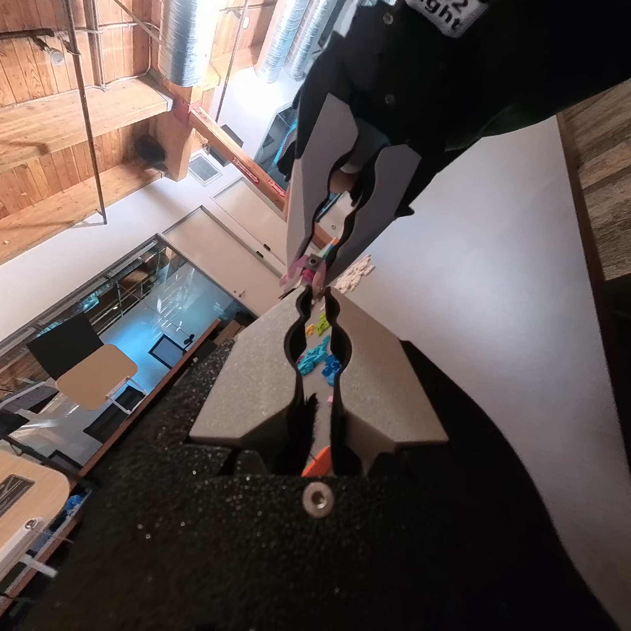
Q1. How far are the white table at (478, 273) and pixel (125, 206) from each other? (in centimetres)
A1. Taking depth into account, the white table at (478, 273) and pixel (125, 206) are 494.9 cm apart.

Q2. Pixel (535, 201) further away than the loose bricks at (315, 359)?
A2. No.

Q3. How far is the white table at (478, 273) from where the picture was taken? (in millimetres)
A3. Relative to the camera, the white table at (478, 273) sits at a depth of 262 mm.

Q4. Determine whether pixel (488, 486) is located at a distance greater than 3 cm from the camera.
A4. Yes.

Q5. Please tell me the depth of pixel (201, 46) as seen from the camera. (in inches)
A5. The estimated depth of pixel (201, 46) from the camera is 97.7 in.

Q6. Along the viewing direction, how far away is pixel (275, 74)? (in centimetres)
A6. Seen from the camera, pixel (275, 74) lies at a depth of 438.7 cm.

